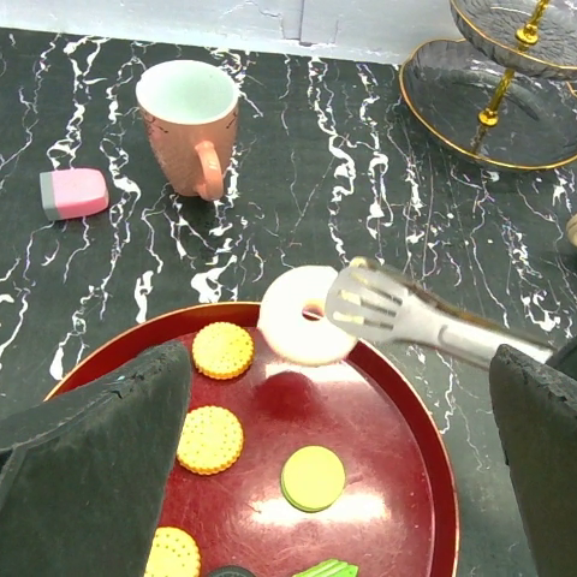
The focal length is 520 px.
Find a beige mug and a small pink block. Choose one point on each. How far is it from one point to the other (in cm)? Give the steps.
Beige mug: pixel (188, 93), depth ≈ 44.1 cm
Small pink block: pixel (73, 186), depth ≈ 45.6 cm
Difference across the image ≈ 13.1 cm
Depth difference = 45.6 − 44.1 = 1.5 cm
Distance = √(difference across the image² + depth difference²) = √(13.1² + 1.5²) = 13.2 cm
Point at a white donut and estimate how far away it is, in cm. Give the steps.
Pixel: (311, 343)
Edge pixels: (288, 270), (316, 365)
Size in the image = √((316 − 288)² + (365 − 270)²) = 99 px
Real size ≈ 6.7 cm
Depth = focal length × real size / size in the image = 520 × 6.7 / 99 = 35.2 cm
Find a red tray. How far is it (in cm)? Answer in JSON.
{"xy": [343, 405], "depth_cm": 41.0}
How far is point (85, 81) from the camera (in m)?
0.561
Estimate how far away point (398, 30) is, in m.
0.659
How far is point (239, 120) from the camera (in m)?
0.569
